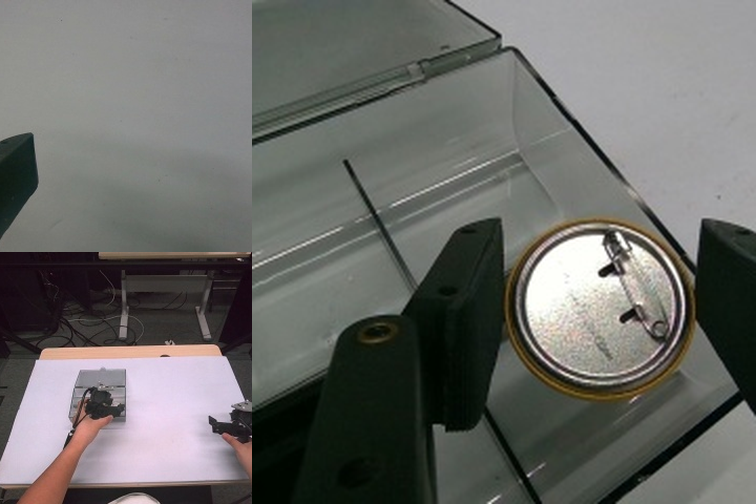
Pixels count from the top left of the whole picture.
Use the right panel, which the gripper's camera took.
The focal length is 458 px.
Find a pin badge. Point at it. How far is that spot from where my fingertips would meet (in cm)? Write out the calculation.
Where the fingertips would meet: pixel (612, 260), depth ≈ 11.2 cm
Pin badge: pixel (601, 309), depth ≈ 10.4 cm
Forward = object depth - fingertip depth = 10.4 - 11.2 = -0.8 cm
Right of the fingertips ≈ -0.3 cm
Down from the fingertips ≈ 1.1 cm
Total distance = √(forward² + right² + down²) = √((-0.8)² + (-0.3)² + 1.1²) = 1.4 cm
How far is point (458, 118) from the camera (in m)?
0.166
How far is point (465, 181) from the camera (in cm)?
17.1
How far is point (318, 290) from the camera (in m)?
0.146
